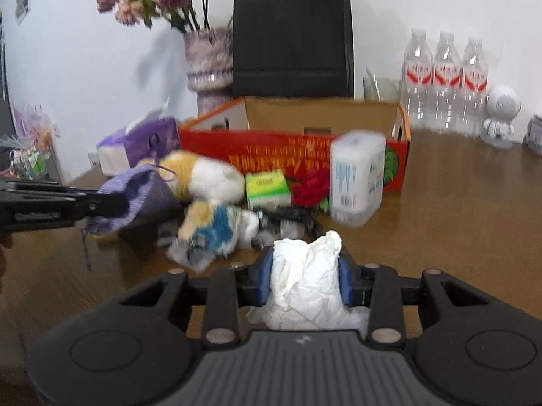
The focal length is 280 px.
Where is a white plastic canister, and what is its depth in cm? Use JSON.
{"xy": [357, 177], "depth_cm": 26.2}
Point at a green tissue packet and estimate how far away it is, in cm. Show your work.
Pixel: (267, 187)
Endpoints: (245, 194), (289, 188)
Span in pixels = √((289 - 245)² + (194 - 188)²) = 44 px
Real span ≈ 5.0 cm
Distance from the camera = focal length × real span / span in pixels = 280 × 5.0 / 44 = 31.8 cm
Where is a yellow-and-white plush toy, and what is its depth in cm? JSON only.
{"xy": [207, 175], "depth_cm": 30.9}
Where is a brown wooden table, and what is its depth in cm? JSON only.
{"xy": [493, 217], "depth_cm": 28.5}
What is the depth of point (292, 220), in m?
0.28
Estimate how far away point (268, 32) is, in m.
0.52
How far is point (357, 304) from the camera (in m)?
0.09
